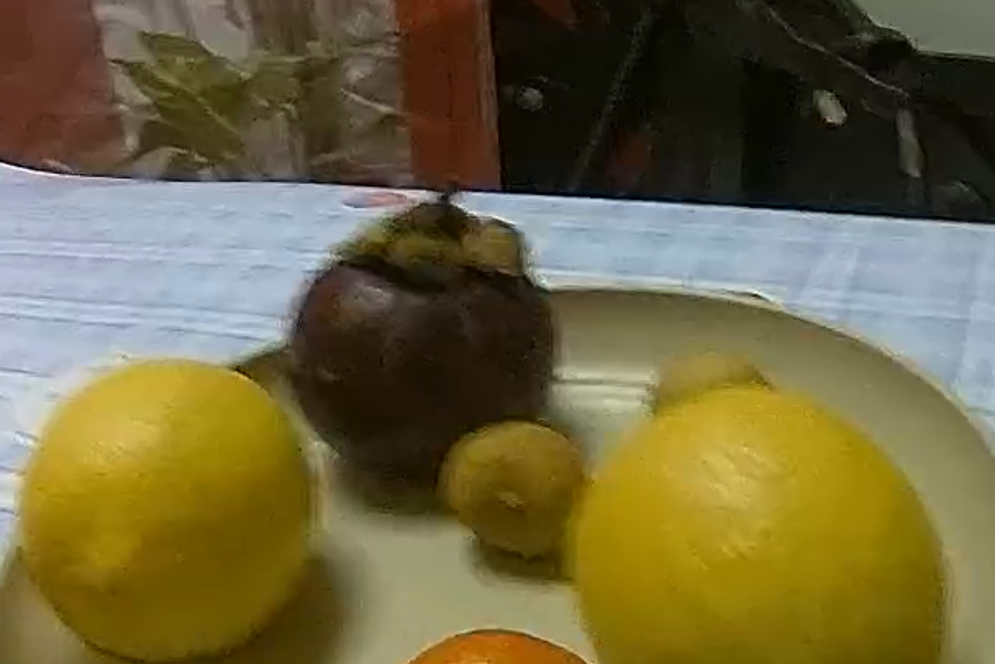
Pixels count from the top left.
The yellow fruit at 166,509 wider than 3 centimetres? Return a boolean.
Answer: true
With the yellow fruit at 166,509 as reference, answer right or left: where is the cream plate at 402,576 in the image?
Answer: right
